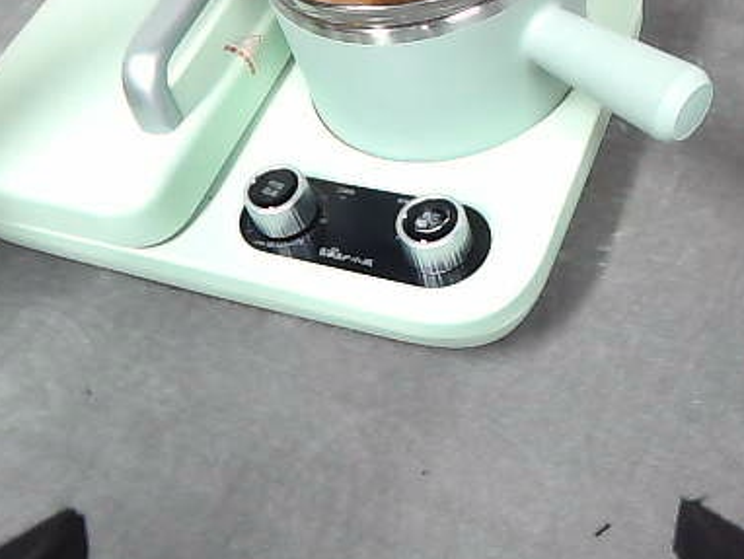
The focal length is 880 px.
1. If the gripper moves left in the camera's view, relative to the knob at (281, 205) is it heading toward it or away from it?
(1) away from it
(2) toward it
2
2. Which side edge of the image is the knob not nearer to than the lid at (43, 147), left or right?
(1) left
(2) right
1
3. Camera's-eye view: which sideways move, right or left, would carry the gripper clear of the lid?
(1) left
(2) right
2
